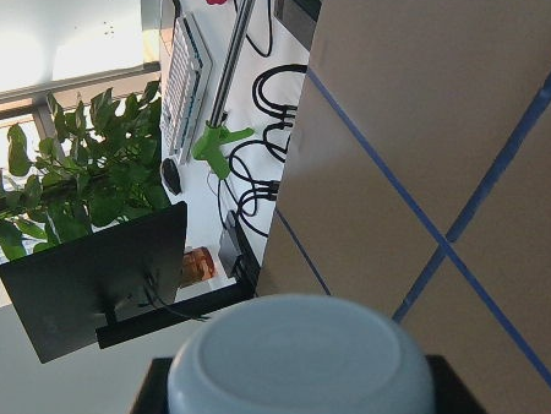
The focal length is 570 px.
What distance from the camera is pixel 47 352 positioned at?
1.166 metres

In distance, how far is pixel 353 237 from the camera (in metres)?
0.618

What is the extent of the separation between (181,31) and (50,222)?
78.24 inches

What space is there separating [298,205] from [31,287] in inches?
19.78

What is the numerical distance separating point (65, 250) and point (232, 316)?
2.733ft

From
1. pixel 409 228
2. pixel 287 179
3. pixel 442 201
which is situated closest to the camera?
pixel 442 201

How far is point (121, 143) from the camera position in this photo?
114.04 inches

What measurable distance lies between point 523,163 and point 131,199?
2.737 m

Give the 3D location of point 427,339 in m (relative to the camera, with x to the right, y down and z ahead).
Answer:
(0.143, 0.125, 0.549)

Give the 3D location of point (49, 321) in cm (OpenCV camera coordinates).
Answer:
(-42.0, 21.3, 105.7)

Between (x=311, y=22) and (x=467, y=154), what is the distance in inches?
11.81

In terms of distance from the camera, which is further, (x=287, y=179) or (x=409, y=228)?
(x=287, y=179)

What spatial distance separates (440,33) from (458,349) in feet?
0.890

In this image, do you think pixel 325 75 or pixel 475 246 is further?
pixel 325 75

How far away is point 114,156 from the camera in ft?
9.528

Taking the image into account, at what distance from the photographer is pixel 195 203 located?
4.742 feet

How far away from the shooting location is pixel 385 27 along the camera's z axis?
466 mm

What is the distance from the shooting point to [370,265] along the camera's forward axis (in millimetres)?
604

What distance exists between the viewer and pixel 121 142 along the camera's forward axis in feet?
9.495

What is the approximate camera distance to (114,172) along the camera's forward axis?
113.71 inches

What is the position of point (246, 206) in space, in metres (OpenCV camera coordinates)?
(-0.053, -0.001, 1.042)

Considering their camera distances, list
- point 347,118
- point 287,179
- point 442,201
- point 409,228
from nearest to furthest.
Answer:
1. point 442,201
2. point 409,228
3. point 347,118
4. point 287,179
